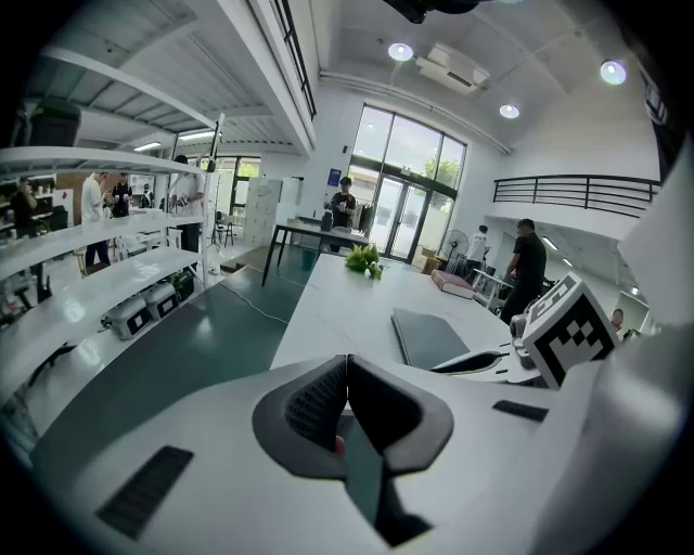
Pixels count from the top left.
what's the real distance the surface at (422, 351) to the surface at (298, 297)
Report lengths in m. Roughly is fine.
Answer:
1.68 m
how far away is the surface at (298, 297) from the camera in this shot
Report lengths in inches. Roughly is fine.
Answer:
71 in
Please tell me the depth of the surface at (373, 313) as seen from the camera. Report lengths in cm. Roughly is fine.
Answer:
37 cm
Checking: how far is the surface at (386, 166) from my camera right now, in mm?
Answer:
4142 mm
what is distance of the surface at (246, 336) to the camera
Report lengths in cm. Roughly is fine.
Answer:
108 cm
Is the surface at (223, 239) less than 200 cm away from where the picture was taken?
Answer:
no
